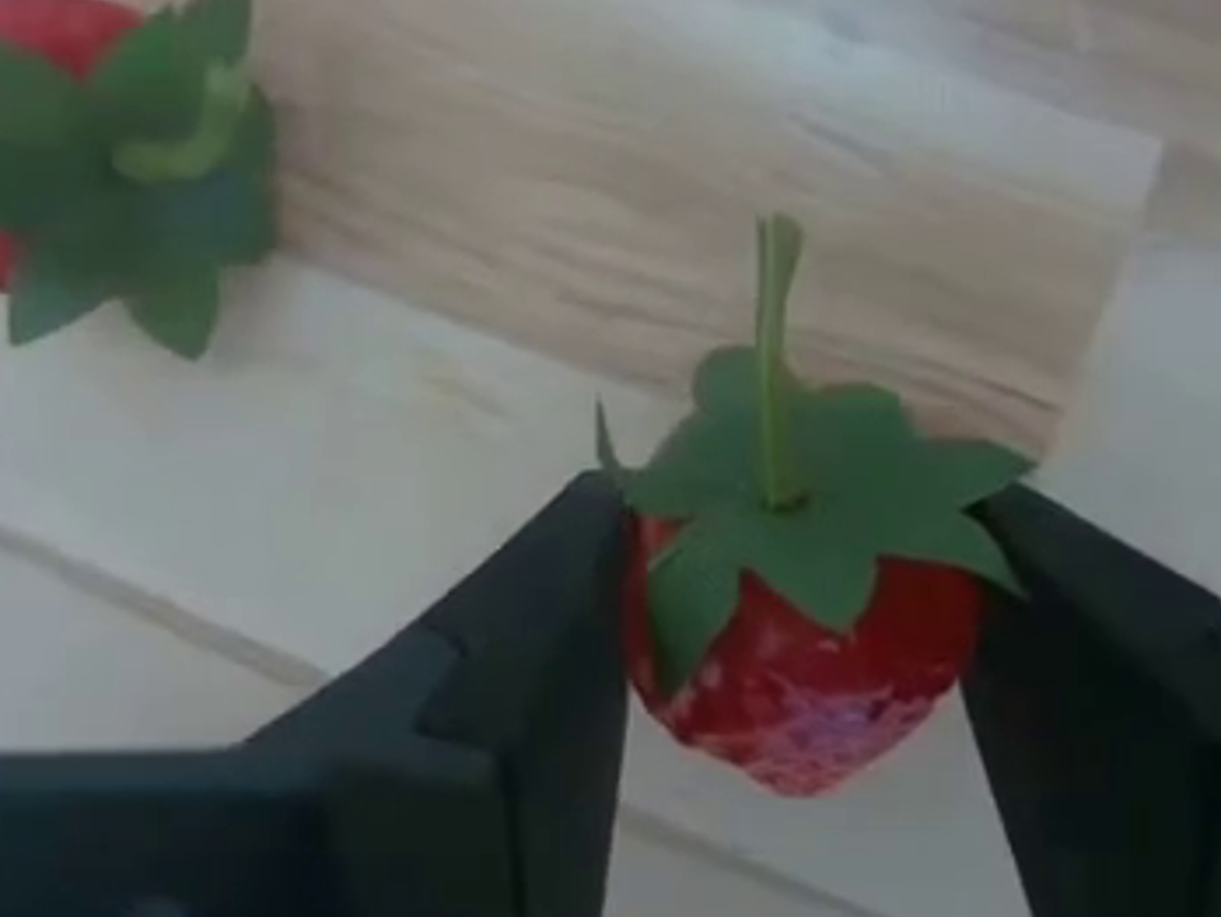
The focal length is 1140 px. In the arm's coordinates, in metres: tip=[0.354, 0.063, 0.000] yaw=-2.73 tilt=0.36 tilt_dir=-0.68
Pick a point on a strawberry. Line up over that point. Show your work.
Strawberry: pixel (809, 554)
Going straight down, the gripper lands at: (791, 508)
Error right in the image ~ 0.002 m
Error up in the image ~ 0.000 m
Image right, in the arm's axes = (cos(yaw), sin(yaw)) = (cos(-2.73), sin(-2.73)) = (-0.916, -0.400)
Image up, in the arm's axes = (-sin(yaw), cos(yaw)) = (0.400, -0.916)
Move = error right * image right + error up * image up = 0.002 * (-0.916, -0.400) + 0.000 * (0.400, -0.916) = (-0.002, -0.001) m
New position = tip + move = (0.354, 0.063) + (-0.002, -0.001) = (0.352, 0.062) m
Distance to move = sqrt((-0.002)**2 + (-0.001)**2) = 0.002 m
Lined up already (within 0.02 m)? 0.002 < 0.02, so yes
